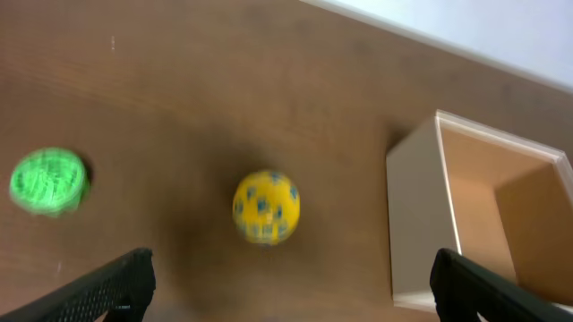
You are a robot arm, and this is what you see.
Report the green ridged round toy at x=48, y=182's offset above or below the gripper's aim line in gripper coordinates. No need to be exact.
The TCP, moving up or down in the gripper's frame to center on the green ridged round toy at x=48, y=182, needs to go 5 centimetres down.
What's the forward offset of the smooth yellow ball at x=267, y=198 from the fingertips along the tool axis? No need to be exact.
It's 15 centimetres.
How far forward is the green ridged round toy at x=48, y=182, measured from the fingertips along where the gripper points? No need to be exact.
Still 14 centimetres.
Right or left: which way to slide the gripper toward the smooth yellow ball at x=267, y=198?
Looks like left.
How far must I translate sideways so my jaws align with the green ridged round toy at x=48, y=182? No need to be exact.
Roughly 20 centimetres left for the green ridged round toy at x=48, y=182.
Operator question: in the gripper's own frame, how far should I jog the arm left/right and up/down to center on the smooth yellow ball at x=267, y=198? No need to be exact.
The in-plane displacement from the gripper axis to the smooth yellow ball at x=267, y=198 amounts to 2 centimetres left and 7 centimetres down.
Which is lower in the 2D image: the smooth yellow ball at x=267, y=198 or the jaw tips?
The jaw tips are lower in the 2D image.
